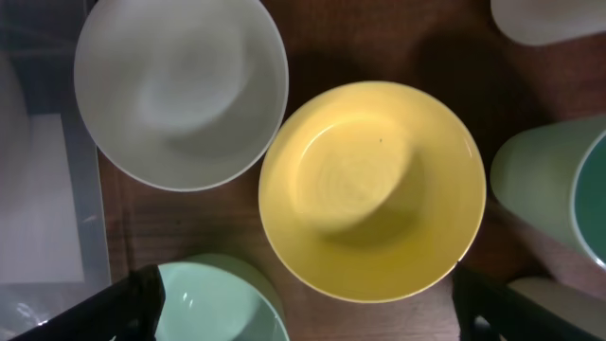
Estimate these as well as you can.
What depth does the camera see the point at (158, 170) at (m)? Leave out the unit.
0.186
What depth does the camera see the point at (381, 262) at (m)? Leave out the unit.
0.198
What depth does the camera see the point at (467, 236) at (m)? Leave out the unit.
0.164
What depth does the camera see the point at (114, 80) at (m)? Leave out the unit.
0.199
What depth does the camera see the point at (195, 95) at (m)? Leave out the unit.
0.211
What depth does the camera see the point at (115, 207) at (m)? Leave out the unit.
0.224
